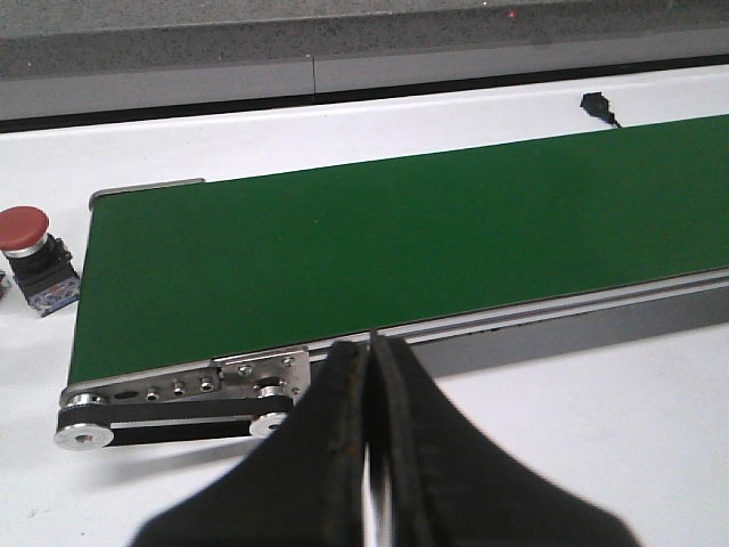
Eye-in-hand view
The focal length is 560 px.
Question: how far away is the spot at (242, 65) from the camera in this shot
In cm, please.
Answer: The camera is 54.9 cm from the spot at (242, 65).

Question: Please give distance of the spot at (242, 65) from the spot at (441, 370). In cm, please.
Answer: Best guess: 35.5 cm.

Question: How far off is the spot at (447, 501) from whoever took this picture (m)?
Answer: It's 0.063 m away.

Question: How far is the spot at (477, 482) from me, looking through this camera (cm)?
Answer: Somewhere near 6.7 cm.

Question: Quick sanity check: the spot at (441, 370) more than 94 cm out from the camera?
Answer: No

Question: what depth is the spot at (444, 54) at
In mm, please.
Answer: Estimated at 586 mm.

